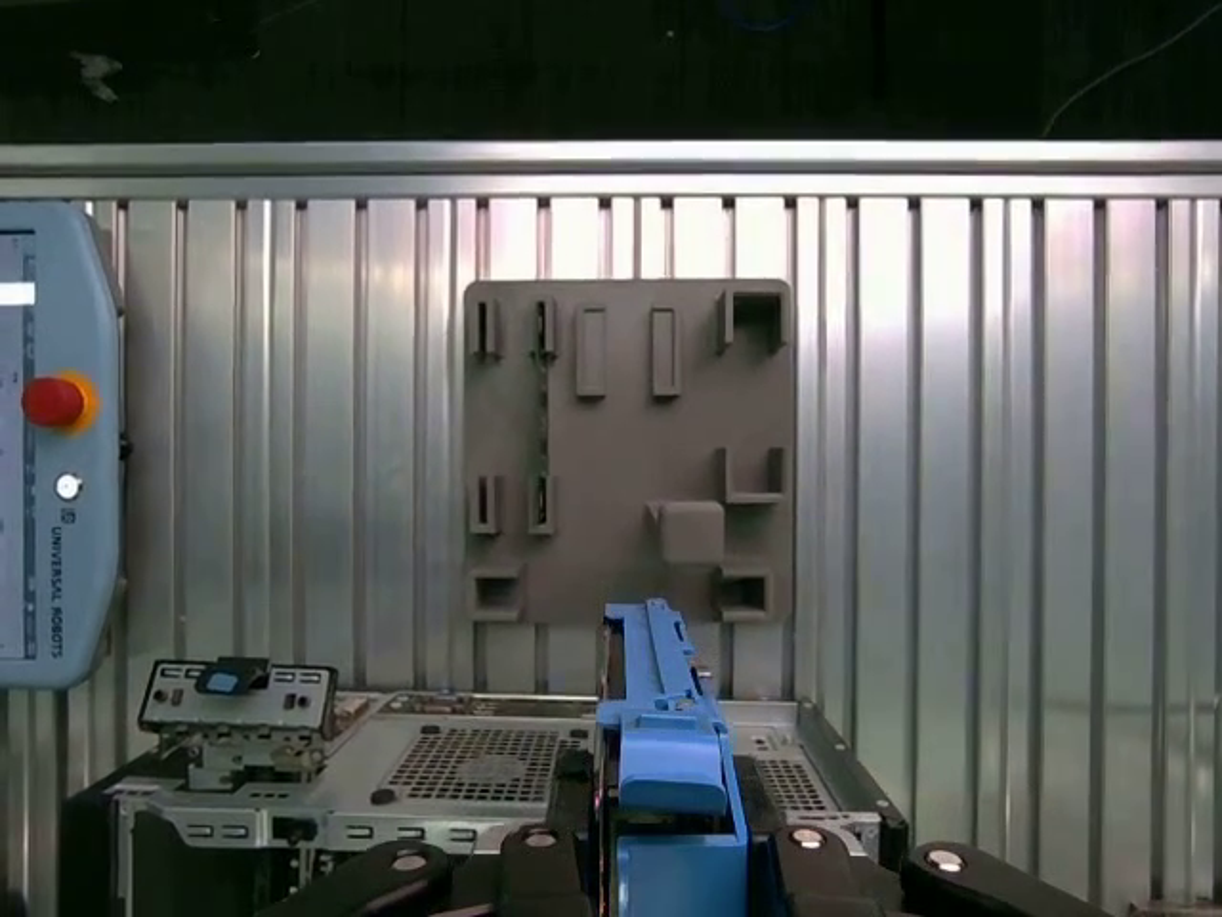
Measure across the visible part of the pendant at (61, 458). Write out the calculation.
Actual span ≈ 29.2 cm
Opposite edges: (61, 203), (61, 688)
Apparent span = 688 − 203 = 485 px
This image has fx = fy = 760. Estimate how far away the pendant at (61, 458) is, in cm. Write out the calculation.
Depth = focal length × actual span / apparent span = 760 × 29.2 / 485 = 45.8 cm
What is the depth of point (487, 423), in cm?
47.9
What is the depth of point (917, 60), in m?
1.306
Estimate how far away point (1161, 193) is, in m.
0.481
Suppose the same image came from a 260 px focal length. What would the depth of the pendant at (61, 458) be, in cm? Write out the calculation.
Depth = focal length × actual span / apparent span = 260 × 29.2 / 485 = 15.7 cm
